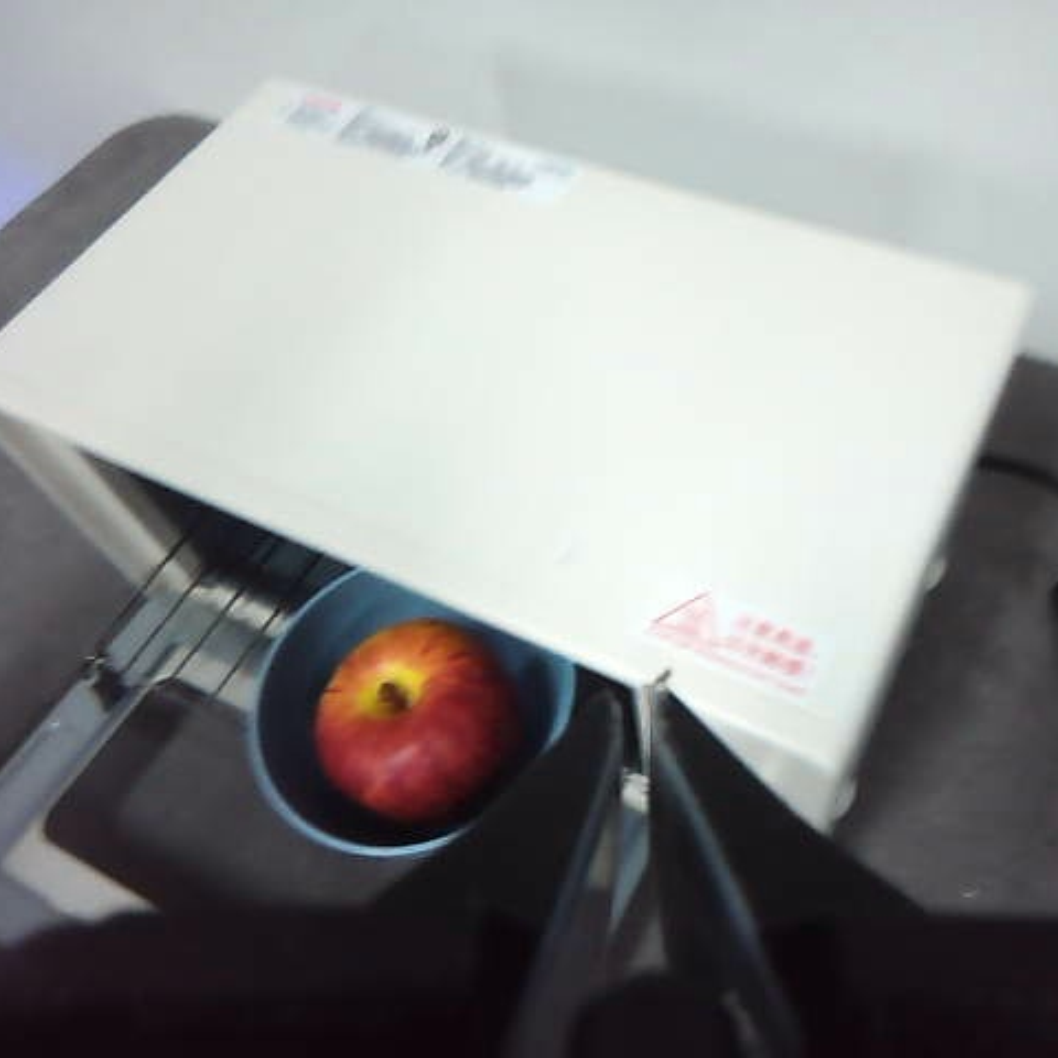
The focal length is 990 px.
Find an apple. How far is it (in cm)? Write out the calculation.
Location: (415, 715)
Edge pixels: (343, 792), (486, 649)
Span in the image = √((486 - 343)² + (792 - 649)²) = 202 px
Physical span ≈ 7.1 cm
Depth = focal length · physical span / span in the image = 990 · 7.1 / 202 = 34.8 cm
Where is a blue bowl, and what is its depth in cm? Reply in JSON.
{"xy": [355, 605], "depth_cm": 40.3}
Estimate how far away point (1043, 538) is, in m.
0.540
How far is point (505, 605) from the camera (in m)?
0.303
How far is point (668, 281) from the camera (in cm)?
37.3
